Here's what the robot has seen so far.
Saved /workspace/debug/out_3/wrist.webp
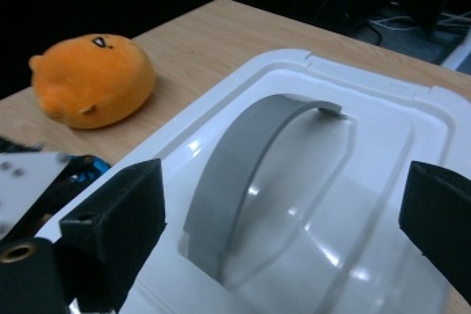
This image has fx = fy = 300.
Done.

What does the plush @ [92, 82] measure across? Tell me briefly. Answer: 14.0 cm, roughly.
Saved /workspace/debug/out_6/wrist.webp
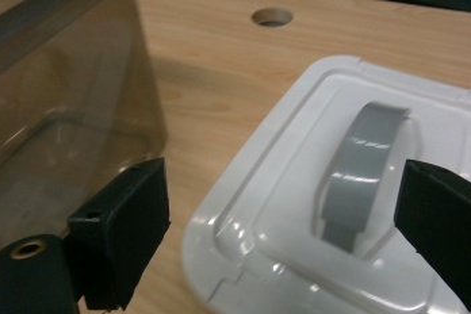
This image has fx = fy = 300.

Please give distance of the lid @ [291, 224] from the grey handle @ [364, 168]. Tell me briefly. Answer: I get 5.7 cm.
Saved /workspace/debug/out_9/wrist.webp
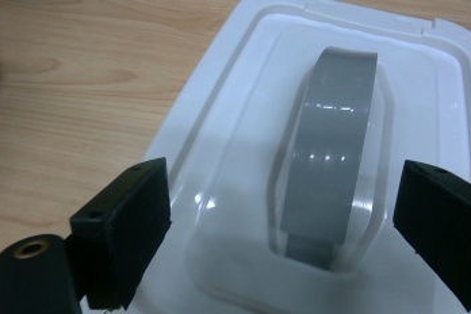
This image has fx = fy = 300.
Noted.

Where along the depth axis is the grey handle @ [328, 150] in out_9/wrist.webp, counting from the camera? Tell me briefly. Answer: Roughly 10.7 cm from the viewpoint.
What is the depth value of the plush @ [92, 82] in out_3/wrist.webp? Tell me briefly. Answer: It's about 34.2 cm away.
